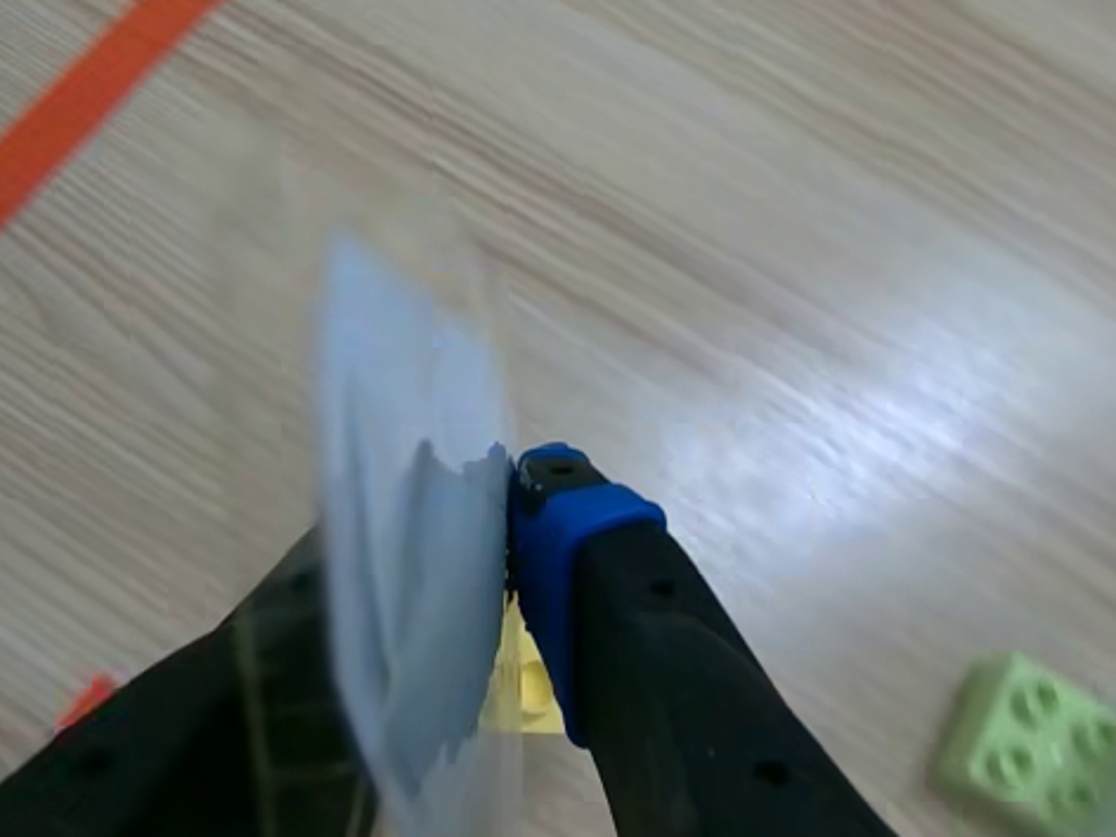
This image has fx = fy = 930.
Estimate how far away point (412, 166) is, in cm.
26.8
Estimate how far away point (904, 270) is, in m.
0.275
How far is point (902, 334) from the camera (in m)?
0.269
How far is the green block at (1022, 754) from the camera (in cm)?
24.0
